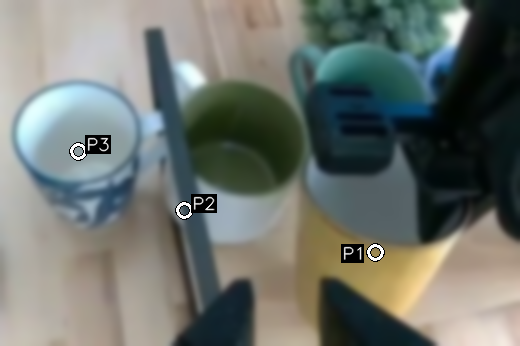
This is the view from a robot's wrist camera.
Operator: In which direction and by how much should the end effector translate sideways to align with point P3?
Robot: Left by 5.9 inches.
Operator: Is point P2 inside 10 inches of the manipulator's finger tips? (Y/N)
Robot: Y.
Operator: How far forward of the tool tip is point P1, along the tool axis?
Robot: About 5.1 inches.
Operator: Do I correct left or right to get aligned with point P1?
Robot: Right.
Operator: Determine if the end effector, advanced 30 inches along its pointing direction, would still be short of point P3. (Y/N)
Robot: N.
